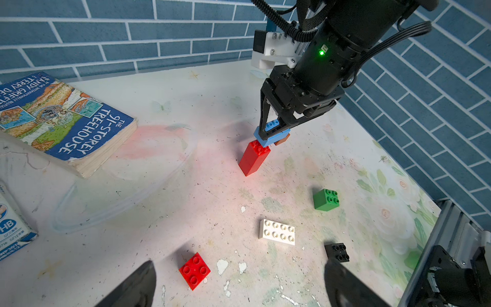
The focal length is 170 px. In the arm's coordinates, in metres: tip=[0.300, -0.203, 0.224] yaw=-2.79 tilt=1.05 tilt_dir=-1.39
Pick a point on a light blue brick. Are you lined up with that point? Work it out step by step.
Light blue brick: pixel (268, 139)
Going straight down, the gripper lands at: (203, 272)
Error right in the picture ≈ 0.073 m
Error up in the picture ≈ 0.167 m
Picture right, in the arm's axes = (cos(yaw), sin(yaw)) = (cos(-2.79), sin(-2.79)) = (-0.939, -0.344)
Picture up, in the arm's axes = (-sin(yaw), cos(yaw)) = (0.344, -0.939)
Move = error right × picture right + error up × picture up = 0.073 × (-0.939, -0.344) + 0.167 × (0.344, -0.939) = (-0.011, -0.182) m
New position = tip + move = (0.300, -0.203) + (-0.011, -0.182) = (0.289, -0.385) m
Length of the move = √((-0.011)² + (-0.182)²) = 0.182 m
Lined up (within 0.02 m)? 0.182 ≥ 0.02, so no
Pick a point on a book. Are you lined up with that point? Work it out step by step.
Book: pixel (66, 119)
Going straight down, the gripper lands at: (203, 272)
Error right in the picture ≈ -0.253 m
Error up in the picture ≈ 0.209 m
Picture right, in the arm's axes = (cos(yaw), sin(yaw)) = (cos(-2.79), sin(-2.79)) = (-0.939, -0.344)
Picture up, in the arm's axes = (-sin(yaw), cos(yaw)) = (0.344, -0.939)
Move = error right × picture right + error up × picture up = -0.253 × (-0.939, -0.344) + 0.209 × (0.344, -0.939) = (0.309, -0.109) m
New position = tip + move = (0.300, -0.203) + (0.309, -0.109) = (0.609, -0.312) m
Length of the move = √(0.309² + (-0.109)²) = 0.328 m
Lined up (within 0.02 m)? 0.328 ≥ 0.02, so no
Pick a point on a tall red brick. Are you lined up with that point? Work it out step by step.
Tall red brick: pixel (254, 159)
Going straight down, the gripper lands at: (203, 272)
Error right in the picture ≈ 0.074 m
Error up in the picture ≈ 0.171 m
Picture right, in the arm's axes = (cos(yaw), sin(yaw)) = (cos(-2.79), sin(-2.79)) = (-0.939, -0.344)
Picture up, in the arm's axes = (-sin(yaw), cos(yaw)) = (0.344, -0.939)
Move = error right × picture right + error up × picture up = 0.074 × (-0.939, -0.344) + 0.171 × (0.344, -0.939) = (-0.011, -0.186) m
New position = tip + move = (0.300, -0.203) + (-0.011, -0.186) = (0.289, -0.389) m
Length of the move = √((-0.011)² + (-0.186)²) = 0.186 m
Lined up (within 0.02 m)? 0.186 ≥ 0.02, so no
